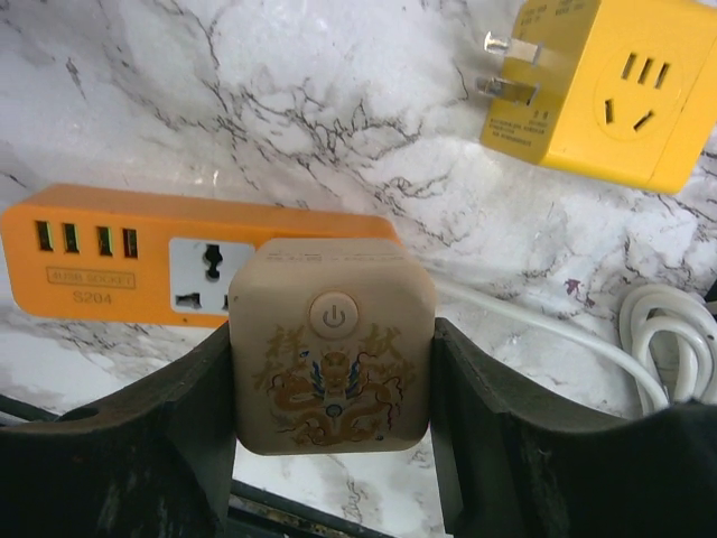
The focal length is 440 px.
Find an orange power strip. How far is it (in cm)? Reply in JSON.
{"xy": [103, 254], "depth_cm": 17.3}
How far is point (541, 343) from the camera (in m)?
0.253
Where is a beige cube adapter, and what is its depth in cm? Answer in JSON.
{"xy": [332, 316], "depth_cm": 11.5}
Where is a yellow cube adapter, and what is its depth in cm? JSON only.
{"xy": [603, 92], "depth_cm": 14.1}
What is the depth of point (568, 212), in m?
0.223
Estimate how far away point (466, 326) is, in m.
0.243
